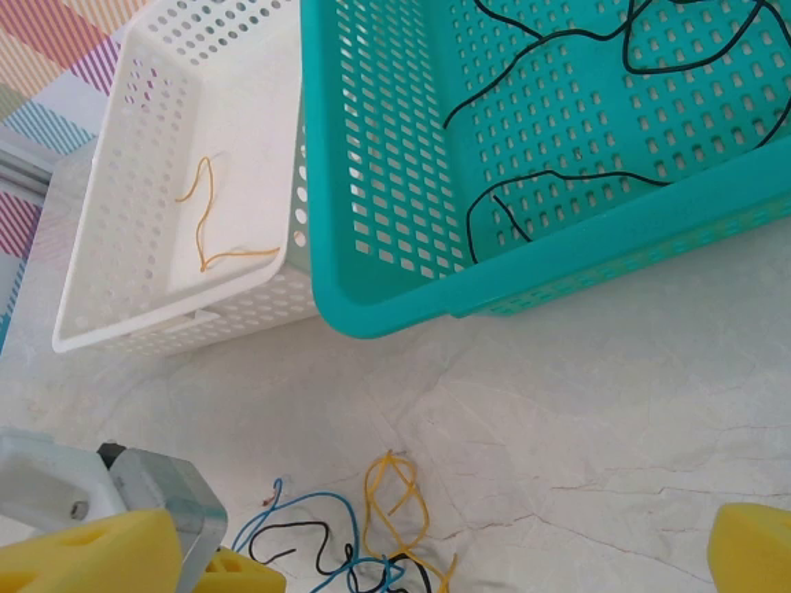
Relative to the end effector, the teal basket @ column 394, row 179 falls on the left.
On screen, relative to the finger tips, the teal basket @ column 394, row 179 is higher.
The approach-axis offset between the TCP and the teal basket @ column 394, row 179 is 22.3cm.
